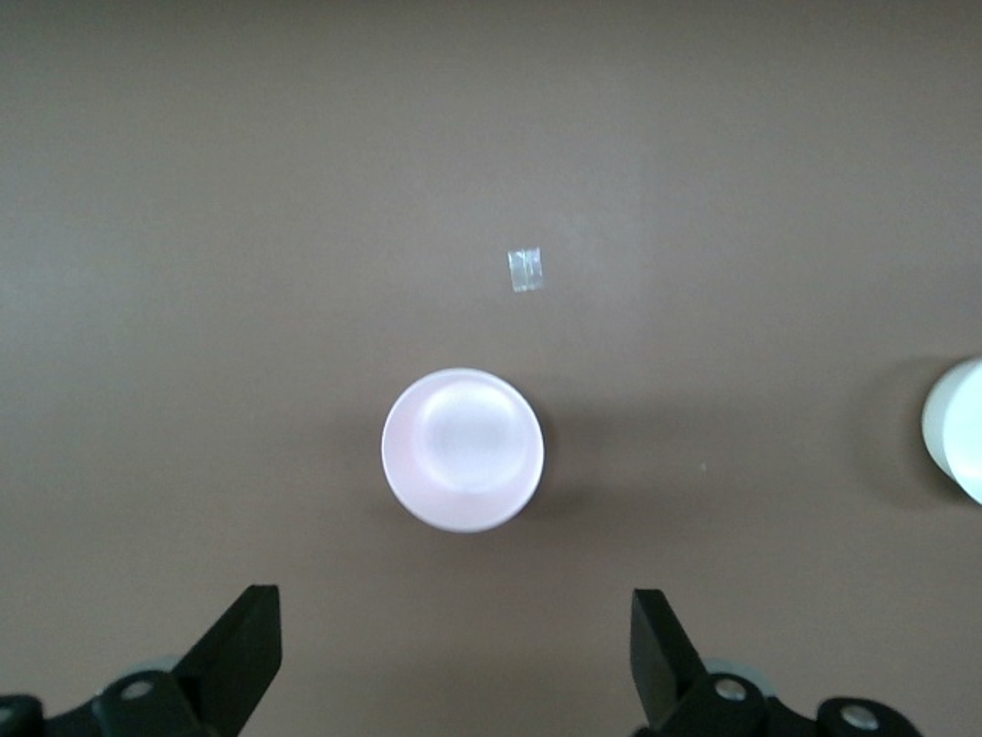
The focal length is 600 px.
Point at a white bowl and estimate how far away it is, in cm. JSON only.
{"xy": [462, 436], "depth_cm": 47.6}
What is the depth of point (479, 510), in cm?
46.3
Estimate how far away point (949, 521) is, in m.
0.45
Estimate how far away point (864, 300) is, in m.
0.44
